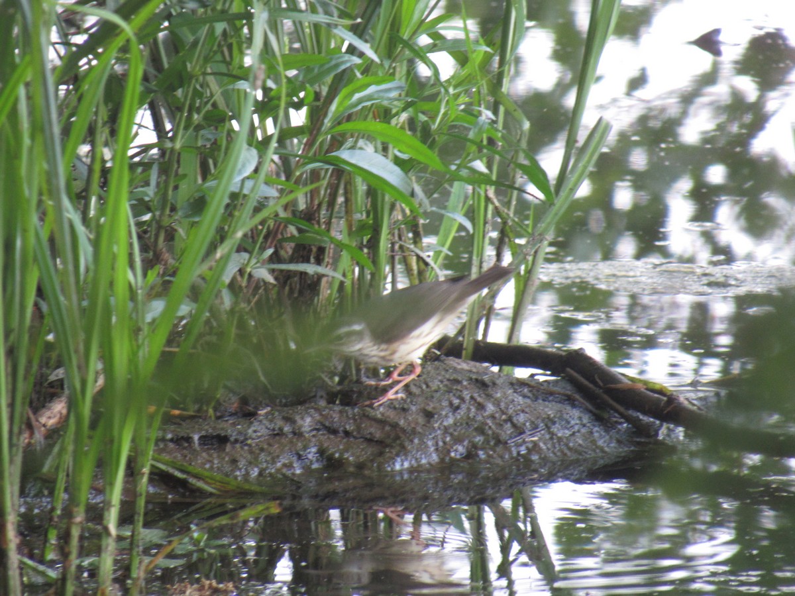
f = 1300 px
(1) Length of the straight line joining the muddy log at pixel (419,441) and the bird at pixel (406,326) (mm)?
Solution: The vector from the muddy log at pixel (419,441) to the bird at pixel (406,326) has a length of 88 mm.
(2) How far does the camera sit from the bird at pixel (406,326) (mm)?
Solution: The range from the camera to the bird at pixel (406,326) is 980 mm.
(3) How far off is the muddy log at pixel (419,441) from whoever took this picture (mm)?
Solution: From the lens, the muddy log at pixel (419,441) is about 962 mm away.
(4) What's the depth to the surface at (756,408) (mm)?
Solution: Along the camera's viewing axis, the surface at (756,408) is 457 mm out.
